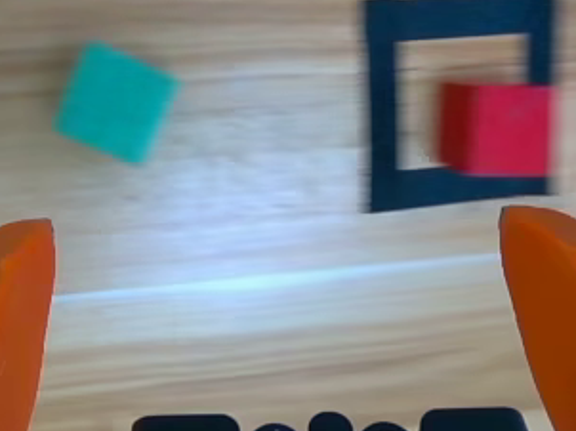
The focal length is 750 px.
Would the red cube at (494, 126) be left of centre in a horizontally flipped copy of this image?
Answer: yes
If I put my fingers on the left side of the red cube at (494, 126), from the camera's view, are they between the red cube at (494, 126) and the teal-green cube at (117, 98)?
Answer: yes
